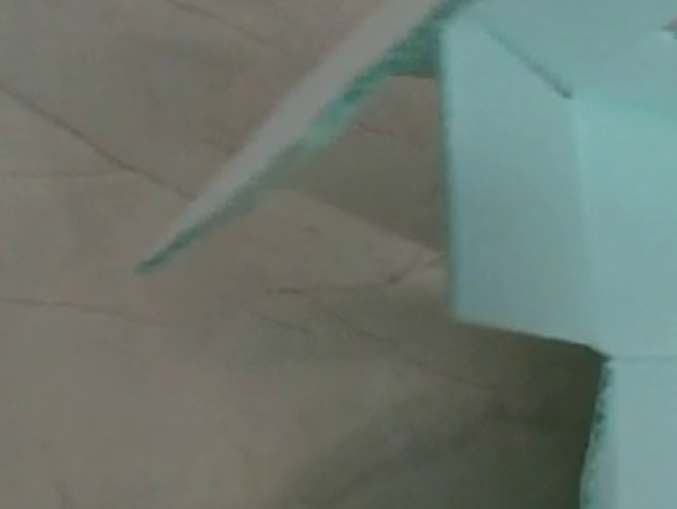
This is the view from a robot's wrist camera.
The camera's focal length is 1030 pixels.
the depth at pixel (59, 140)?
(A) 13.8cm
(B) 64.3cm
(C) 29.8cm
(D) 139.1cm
A

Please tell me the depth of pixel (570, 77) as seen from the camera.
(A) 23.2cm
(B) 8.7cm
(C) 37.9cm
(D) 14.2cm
D

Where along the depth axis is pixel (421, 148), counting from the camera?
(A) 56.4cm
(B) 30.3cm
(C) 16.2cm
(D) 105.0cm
C

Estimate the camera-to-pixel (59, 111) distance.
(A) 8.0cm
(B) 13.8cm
B

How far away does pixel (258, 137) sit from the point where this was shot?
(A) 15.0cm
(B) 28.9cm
A

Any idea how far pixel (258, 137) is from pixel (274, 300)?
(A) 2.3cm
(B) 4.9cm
A

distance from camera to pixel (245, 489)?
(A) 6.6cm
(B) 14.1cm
B

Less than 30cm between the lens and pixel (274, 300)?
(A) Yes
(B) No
A

